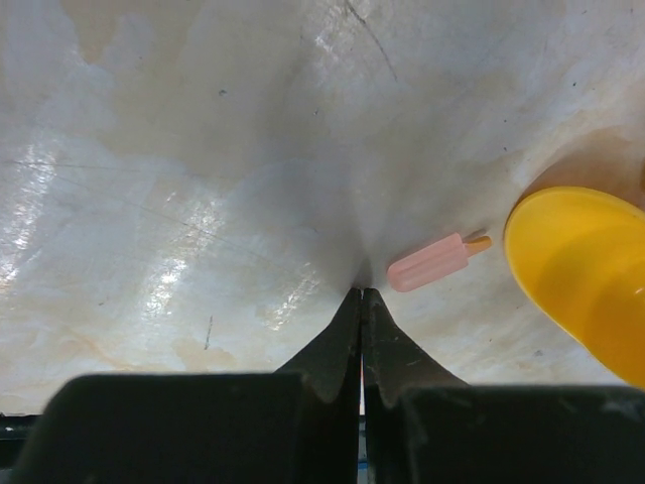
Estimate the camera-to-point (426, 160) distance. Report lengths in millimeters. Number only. 111
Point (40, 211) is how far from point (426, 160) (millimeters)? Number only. 88
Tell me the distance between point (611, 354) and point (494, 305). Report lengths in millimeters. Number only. 48
